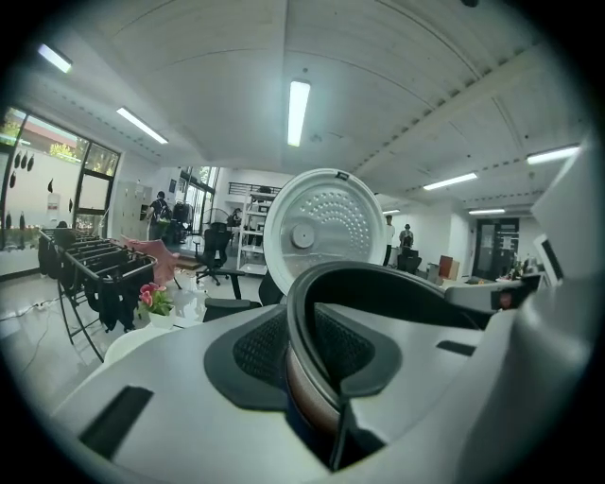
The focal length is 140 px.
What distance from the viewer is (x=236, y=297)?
3.892 ft

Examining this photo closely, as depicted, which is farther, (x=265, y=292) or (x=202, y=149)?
(x=202, y=149)

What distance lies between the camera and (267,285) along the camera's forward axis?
110.8 centimetres

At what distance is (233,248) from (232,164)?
6.948ft

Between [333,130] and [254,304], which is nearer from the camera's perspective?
[254,304]

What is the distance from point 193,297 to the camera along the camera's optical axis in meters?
1.743

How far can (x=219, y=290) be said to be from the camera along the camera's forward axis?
213.4 centimetres

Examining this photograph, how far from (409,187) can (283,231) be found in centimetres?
473.7

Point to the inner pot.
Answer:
(308, 389)

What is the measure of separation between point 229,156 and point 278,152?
4.262 feet

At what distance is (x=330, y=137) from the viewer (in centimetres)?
220.8

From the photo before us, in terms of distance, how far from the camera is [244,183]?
4176 millimetres

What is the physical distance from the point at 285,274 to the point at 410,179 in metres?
4.218

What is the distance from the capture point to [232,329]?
0.063 metres

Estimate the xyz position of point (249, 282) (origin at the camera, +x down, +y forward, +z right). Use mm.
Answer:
(926, 2759, -1058)

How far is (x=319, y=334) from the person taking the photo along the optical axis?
8.9cm

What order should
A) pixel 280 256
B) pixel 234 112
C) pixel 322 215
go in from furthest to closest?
1. pixel 234 112
2. pixel 322 215
3. pixel 280 256

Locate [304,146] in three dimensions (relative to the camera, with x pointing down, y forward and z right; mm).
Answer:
(-1824, 2560, 85)
